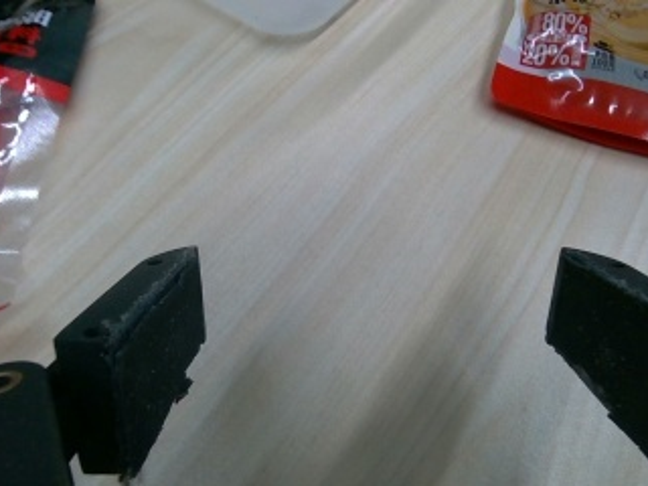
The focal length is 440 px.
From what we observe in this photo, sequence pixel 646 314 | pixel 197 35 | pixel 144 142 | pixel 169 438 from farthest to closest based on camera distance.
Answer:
pixel 197 35, pixel 144 142, pixel 169 438, pixel 646 314

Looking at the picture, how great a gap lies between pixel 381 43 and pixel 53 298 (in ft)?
0.50

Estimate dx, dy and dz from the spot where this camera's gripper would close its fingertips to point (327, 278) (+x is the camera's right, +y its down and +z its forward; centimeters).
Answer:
(-1.2, 0.3, 2.3)

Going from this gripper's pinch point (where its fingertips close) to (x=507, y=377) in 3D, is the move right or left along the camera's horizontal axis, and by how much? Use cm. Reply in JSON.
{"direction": "right", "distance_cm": 3.9}

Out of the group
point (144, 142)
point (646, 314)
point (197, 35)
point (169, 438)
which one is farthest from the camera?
point (197, 35)

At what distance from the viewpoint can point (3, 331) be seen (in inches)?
5.00

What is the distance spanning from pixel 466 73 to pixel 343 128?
5.9cm

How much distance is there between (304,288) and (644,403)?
0.09m

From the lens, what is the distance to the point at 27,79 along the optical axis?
0.15 meters

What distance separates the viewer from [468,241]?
0.465 ft

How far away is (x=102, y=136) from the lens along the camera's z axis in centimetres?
15.7

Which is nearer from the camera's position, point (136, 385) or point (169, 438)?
point (136, 385)

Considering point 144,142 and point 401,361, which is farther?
point 144,142

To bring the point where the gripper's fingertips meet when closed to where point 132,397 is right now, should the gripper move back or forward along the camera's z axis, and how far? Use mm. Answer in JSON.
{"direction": "back", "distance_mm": 45}

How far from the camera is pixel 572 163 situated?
0.16 m

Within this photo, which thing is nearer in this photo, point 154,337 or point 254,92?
point 154,337

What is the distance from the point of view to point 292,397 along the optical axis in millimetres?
120

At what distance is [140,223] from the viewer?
0.14 m

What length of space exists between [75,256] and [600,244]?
0.17 meters

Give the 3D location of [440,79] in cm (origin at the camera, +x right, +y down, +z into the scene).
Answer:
(4.6, -6.5, 17.3)

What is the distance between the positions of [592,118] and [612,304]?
0.11 metres

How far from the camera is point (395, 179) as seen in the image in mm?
152

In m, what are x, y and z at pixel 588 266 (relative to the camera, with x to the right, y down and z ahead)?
(0.050, 0.004, 0.081)

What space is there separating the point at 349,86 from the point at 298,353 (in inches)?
4.09

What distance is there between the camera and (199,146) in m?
0.16

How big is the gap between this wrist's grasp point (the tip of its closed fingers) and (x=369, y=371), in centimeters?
3.1

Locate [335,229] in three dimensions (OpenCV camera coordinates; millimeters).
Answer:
(4, -4, 143)
